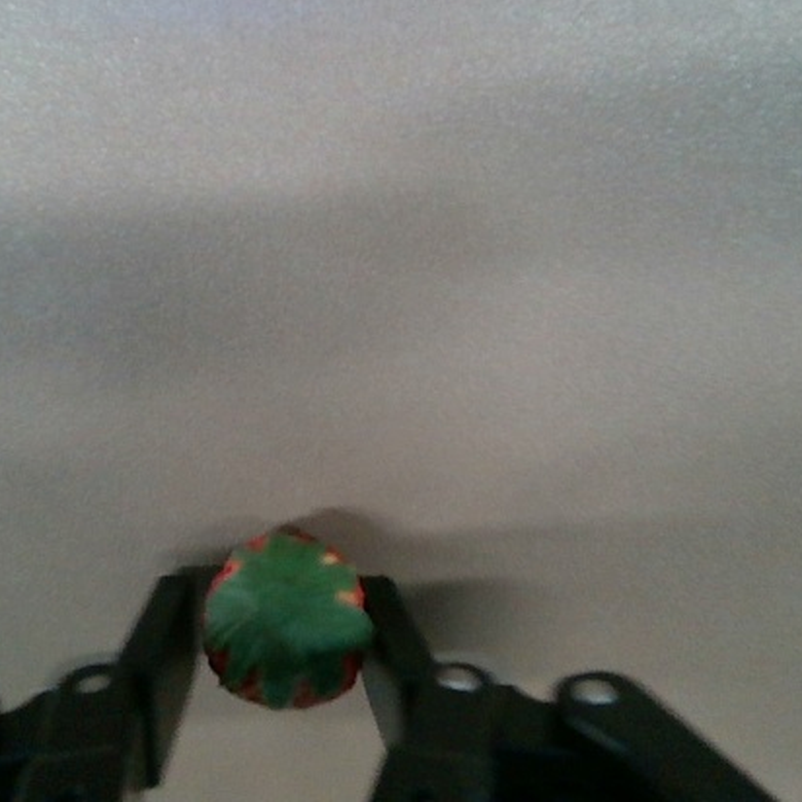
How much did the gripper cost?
The photo can't show that.
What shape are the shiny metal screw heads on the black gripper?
They look round, appearing as ovals from this angle.
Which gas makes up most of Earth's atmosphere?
Nitrogen.
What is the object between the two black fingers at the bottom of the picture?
A strawberry, possibly a toy one.
